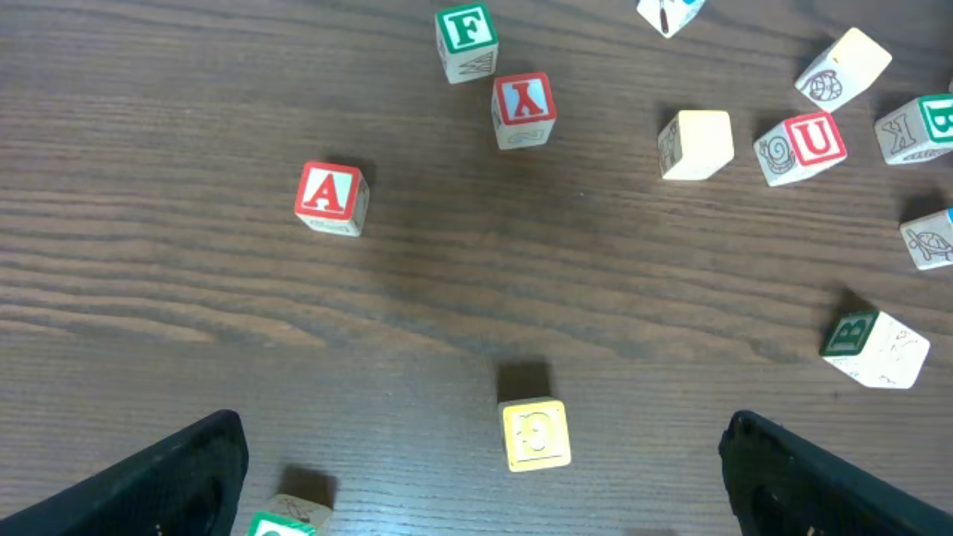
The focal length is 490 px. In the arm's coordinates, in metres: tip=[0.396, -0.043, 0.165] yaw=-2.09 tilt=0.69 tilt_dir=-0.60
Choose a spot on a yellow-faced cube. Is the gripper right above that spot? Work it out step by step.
Yellow-faced cube: pixel (530, 417)
Where the gripper would land: (455, 403)
Offset right in the picture: about 0.036 m
Offset up in the picture: about -0.005 m
Picture right, in the arm's axes = (cos(yaw), sin(yaw)) = (cos(-2.09), sin(-2.09)) = (-0.496, -0.868)
Picture up, in the arm's axes = (-sin(yaw), cos(yaw)) = (0.868, -0.496)
Move = offset right * picture right + offset up * picture up = 0.036 * (-0.496, -0.868) + (-0.005) * (0.868, -0.496) = (-0.022, -0.029) m
Goal = tip + move = (0.396, -0.043) + (-0.022, -0.029) = (0.374, -0.072) m
Length of the move = sqrt((-0.022)^2 + (-0.029)^2) = 0.036 m
Lined up (within 0.02 m)? 0.036 >= 0.02, so no
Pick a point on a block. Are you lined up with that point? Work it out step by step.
Block: pixel (845, 69)
Where the gripper would land: (455, 403)
Offset right in the picture: about 0.223 m
Offset up in the picture: about 0.193 m
Picture right, in the arm's axes = (cos(yaw), sin(yaw)) = (cos(-2.09), sin(-2.09)) = (-0.496, -0.868)
Picture up, in the arm's axes = (-sin(yaw), cos(yaw)) = (0.868, -0.496)
Move = offset right * picture right + offset up * picture up = 0.223 * (-0.496, -0.868) + 0.193 * (0.868, -0.496) = (0.057, -0.289) m
Goal = tip + move = (0.396, -0.043) + (0.057, -0.289) = (0.453, -0.332) m
Length of the move = sqrt(0.057^2 + (-0.289)^2) = 0.295 m
Lined up (within 0.02 m)? 0.295 >= 0.02, so no
